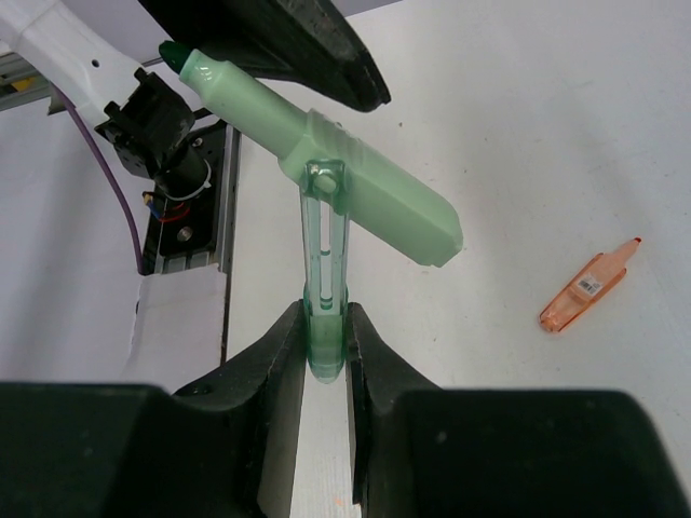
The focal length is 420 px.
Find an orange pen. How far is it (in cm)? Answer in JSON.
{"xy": [606, 270], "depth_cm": 35.0}
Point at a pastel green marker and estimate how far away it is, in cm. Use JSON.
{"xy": [392, 204], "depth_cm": 10.0}
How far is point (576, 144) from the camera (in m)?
0.428
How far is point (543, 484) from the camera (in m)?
0.030
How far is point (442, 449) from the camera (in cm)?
3.1
